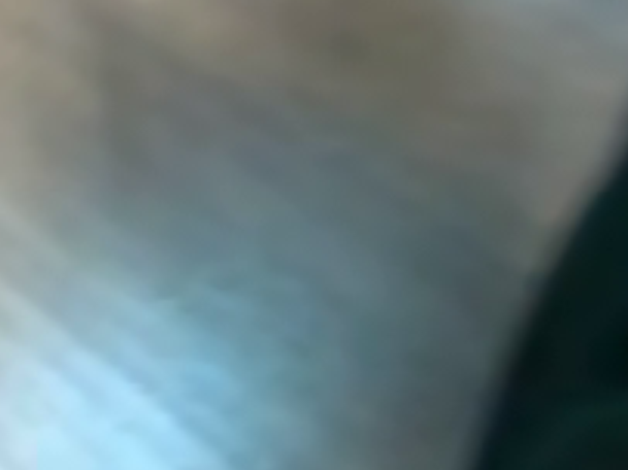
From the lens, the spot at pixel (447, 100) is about 0.207 m away.
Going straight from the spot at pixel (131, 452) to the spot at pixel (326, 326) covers 0.069 m.
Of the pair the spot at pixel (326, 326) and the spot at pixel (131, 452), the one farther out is the spot at pixel (131, 452).
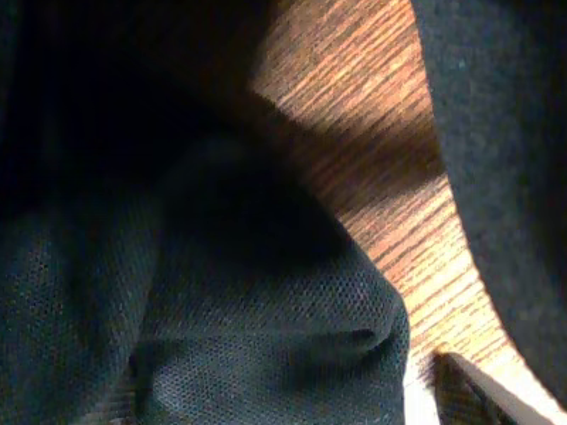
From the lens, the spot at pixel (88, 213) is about 0.085 m away.
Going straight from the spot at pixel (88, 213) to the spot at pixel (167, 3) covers 0.041 m.
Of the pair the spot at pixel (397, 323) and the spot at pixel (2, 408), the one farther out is the spot at pixel (397, 323).
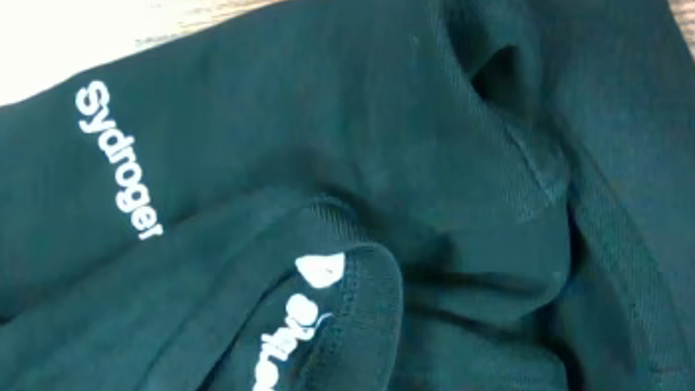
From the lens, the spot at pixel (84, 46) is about 0.242 m away.
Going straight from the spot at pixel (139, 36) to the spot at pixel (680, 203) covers 0.186 m.
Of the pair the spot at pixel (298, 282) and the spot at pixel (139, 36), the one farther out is the spot at pixel (139, 36).
